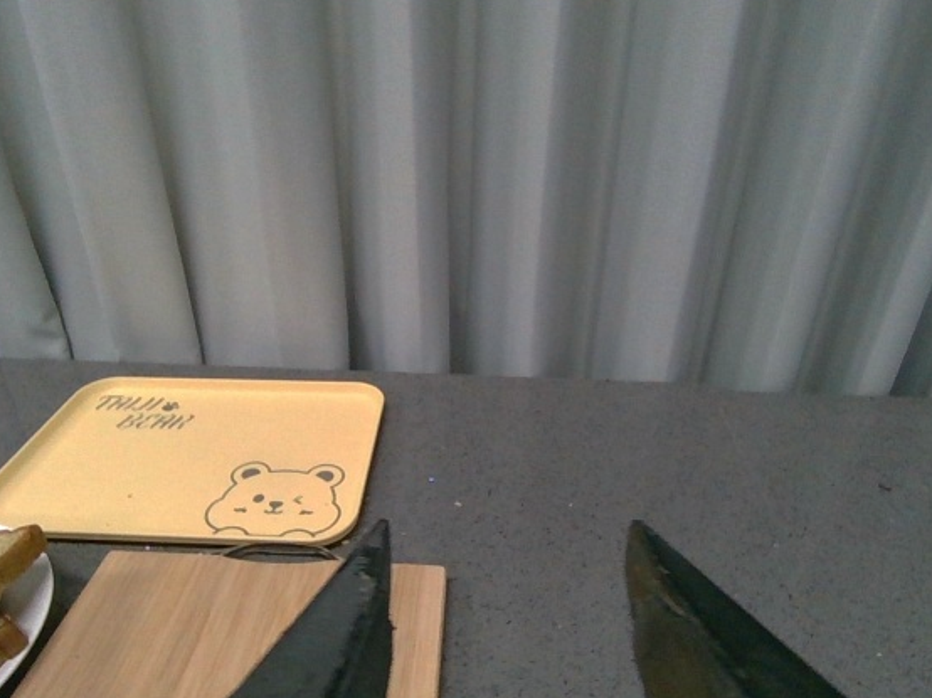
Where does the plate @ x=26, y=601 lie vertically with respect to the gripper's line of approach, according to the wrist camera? 25.6cm down in the tool frame.
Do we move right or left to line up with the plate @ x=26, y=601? From what I can see, left.
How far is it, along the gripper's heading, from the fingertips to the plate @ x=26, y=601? 21.6cm along the approach axis.
